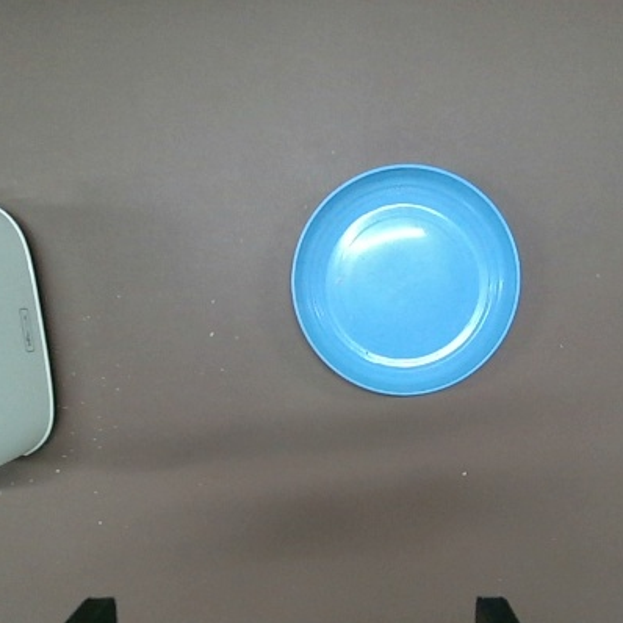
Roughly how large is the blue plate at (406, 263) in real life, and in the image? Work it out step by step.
Actual size ≈ 20.0 cm
Opposite edges: (405, 165), (405, 395)
Size in pixels = 395 − 165 = 230 px
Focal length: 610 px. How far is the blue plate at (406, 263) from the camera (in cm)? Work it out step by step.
Distance from the camera = focal length × actual size ÷ size in pixels = 610 × 20.0 ÷ 230 = 53.0 cm
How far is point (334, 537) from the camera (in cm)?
58.9
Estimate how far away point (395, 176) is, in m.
0.521
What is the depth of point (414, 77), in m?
0.526
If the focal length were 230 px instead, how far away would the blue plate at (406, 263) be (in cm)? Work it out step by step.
Distance from the camera = focal length × actual size ÷ size in pixels = 230 × 20.0 ÷ 230 = 20.0 cm
